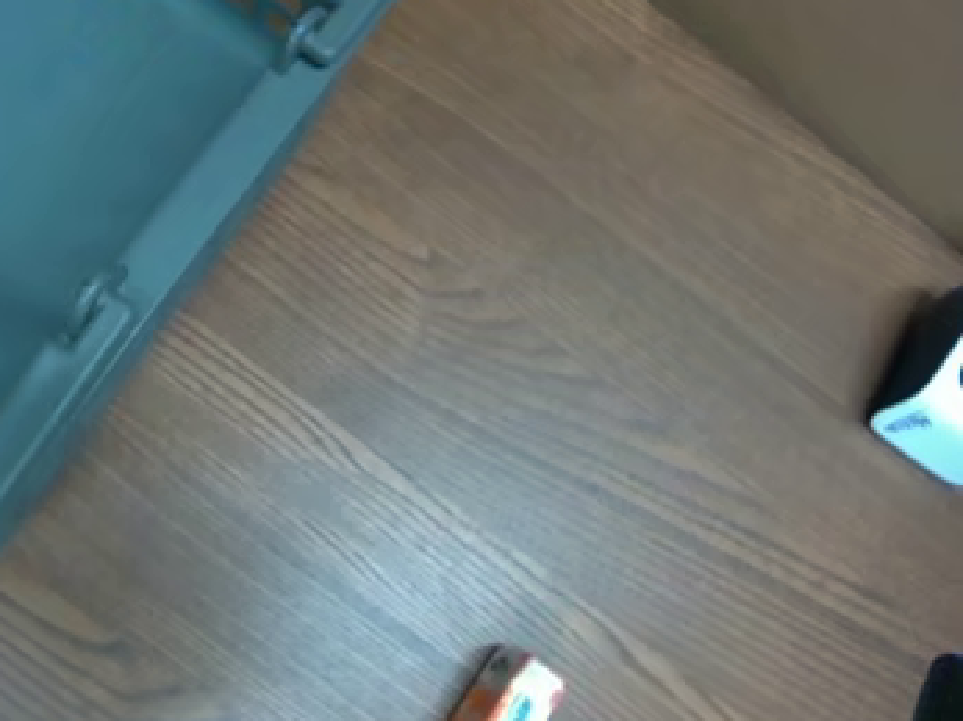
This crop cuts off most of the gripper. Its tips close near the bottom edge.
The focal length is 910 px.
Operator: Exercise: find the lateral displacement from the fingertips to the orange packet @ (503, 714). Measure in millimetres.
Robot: 41 millimetres right.
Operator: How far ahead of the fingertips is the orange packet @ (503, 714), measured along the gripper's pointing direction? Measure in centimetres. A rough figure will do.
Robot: Roughly 27 centimetres.
